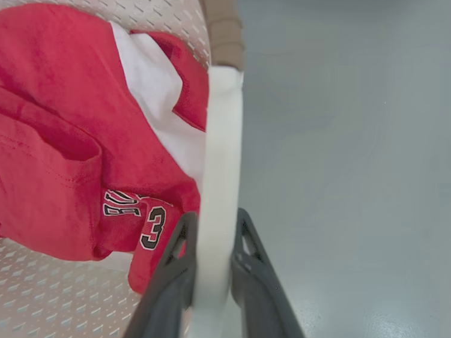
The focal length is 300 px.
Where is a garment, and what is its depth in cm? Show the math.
Position in the image: (81, 95)
Edge pixels: (40, 251), (104, 21)
Apparent size = √((104 − 40)² + (251 − 21)²) = 239 px
Real size ≈ 14.0 cm
Depth = focal length × real size ÷ apparent size = 300 × 14.0 ÷ 239 = 17.6 cm
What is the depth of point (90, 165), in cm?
16.3
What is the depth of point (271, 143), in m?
0.341
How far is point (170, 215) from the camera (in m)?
0.173
